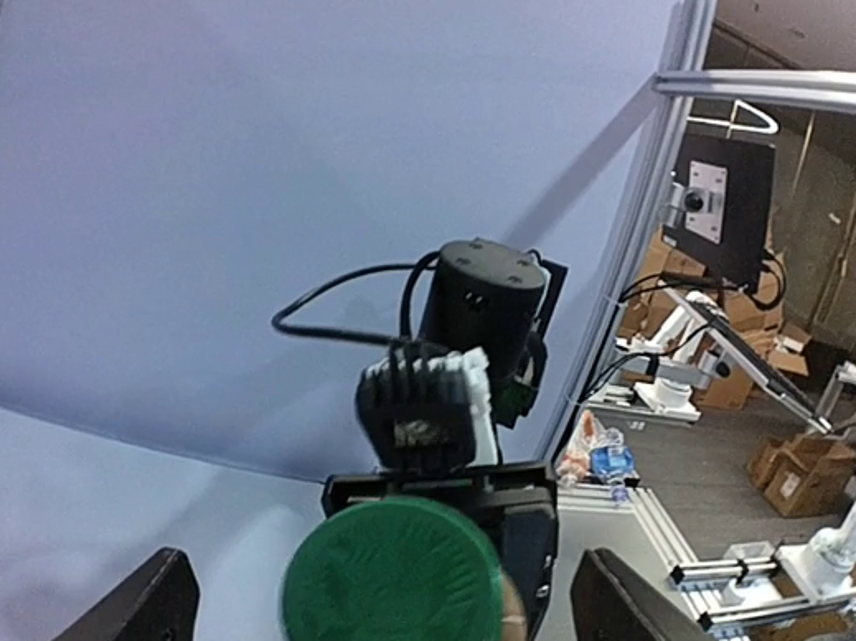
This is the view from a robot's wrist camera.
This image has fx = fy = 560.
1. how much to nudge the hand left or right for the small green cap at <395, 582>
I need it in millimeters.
right by 2 millimeters
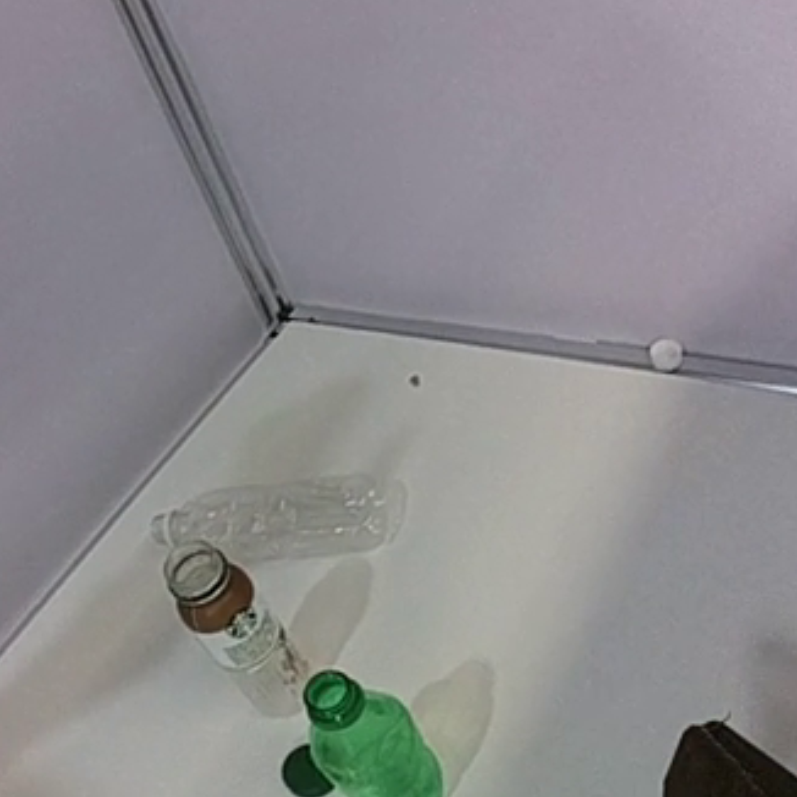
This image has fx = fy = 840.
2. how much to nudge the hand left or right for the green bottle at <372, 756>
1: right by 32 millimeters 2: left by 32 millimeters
1
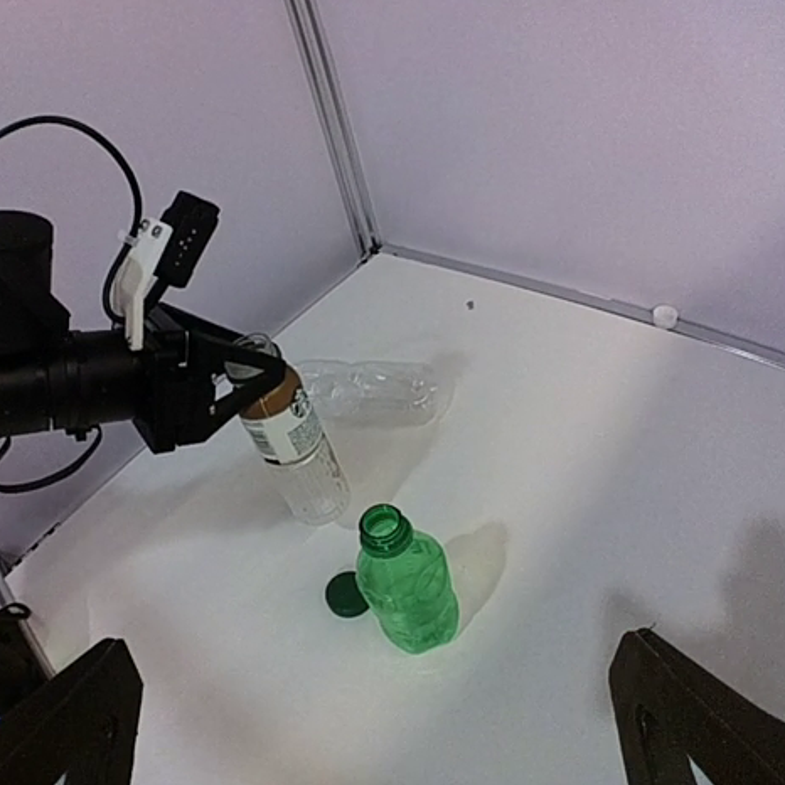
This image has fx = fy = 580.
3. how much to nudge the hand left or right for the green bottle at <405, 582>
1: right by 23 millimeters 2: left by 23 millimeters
1
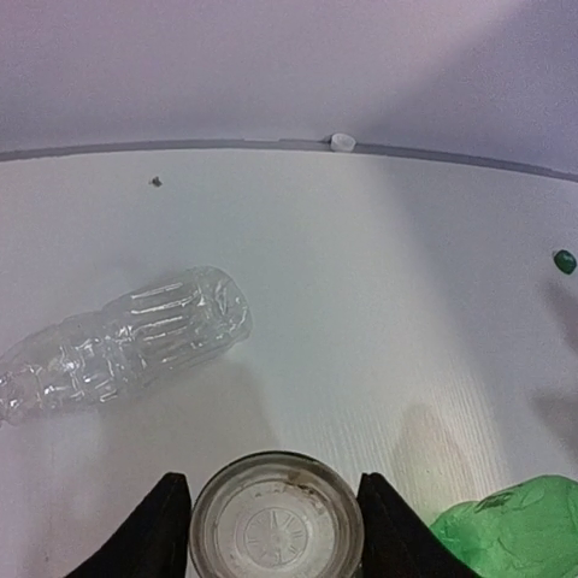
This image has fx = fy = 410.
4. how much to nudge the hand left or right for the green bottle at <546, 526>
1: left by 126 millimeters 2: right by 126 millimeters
2
